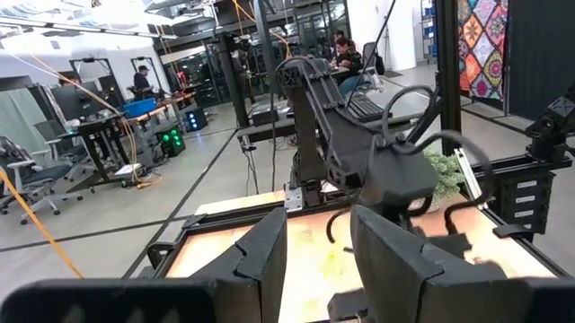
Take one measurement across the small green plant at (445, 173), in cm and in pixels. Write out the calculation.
Actual size ~ 9.5 cm
Edge pixels: (441, 153), (450, 196)
Size in pixels = sqrt((450 - 441)**2 + (196 - 153)**2) = 44 px
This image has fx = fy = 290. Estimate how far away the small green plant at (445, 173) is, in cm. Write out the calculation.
Distance = focal length * actual size / size in pixels = 290 * 9.5 / 44 = 62.6 cm
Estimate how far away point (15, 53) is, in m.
4.09
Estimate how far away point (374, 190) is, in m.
0.29
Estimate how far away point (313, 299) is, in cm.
51.4
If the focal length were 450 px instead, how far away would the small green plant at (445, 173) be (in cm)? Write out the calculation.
Distance = focal length * actual size / size in pixels = 450 * 9.5 / 44 = 97.2 cm
